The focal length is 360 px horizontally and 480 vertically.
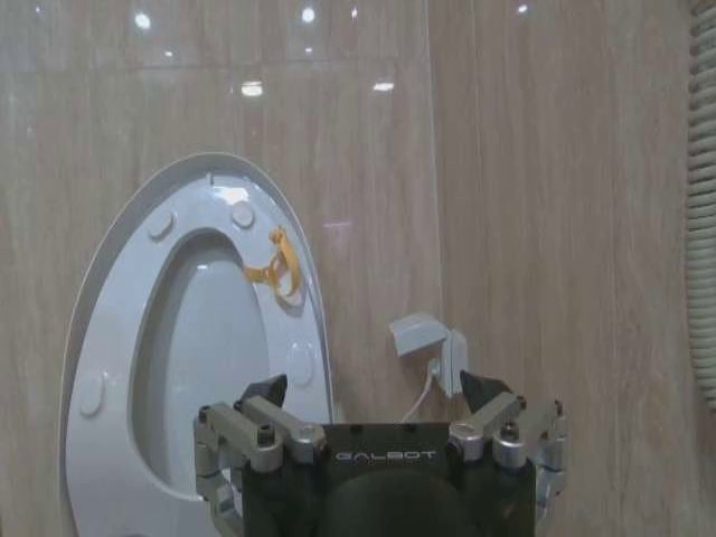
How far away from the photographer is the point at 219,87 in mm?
832

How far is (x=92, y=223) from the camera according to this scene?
0.807 metres

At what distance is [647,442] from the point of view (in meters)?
0.339

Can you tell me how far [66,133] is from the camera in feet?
2.621

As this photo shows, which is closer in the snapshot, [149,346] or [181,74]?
[149,346]

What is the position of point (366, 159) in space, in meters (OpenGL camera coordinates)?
(0.005, 0.204, -0.878)

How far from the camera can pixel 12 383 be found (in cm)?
78.8

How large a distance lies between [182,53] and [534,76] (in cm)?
74.2

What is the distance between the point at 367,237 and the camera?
884 millimetres

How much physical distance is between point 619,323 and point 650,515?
13.4 cm

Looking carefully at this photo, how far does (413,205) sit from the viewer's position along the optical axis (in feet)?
2.933

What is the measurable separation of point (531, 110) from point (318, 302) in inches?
14.22

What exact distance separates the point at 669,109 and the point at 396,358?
0.664 meters

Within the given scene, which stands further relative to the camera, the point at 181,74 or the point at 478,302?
the point at 181,74

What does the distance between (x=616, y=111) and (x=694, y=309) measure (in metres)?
0.159

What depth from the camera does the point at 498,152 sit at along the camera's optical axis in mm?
591

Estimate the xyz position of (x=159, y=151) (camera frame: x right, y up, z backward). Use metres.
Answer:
(-0.463, 0.205, -0.820)

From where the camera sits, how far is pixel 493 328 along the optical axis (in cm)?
63.9

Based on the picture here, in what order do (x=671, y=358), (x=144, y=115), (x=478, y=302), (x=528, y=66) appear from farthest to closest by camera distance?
(x=144, y=115), (x=478, y=302), (x=528, y=66), (x=671, y=358)

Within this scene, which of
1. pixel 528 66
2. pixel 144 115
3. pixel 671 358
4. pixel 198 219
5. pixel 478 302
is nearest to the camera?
pixel 671 358

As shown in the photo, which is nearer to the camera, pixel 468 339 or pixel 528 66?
pixel 528 66

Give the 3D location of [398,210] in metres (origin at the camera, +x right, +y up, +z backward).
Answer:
(0.084, 0.113, -0.891)

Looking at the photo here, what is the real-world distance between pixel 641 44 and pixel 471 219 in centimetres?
38.6
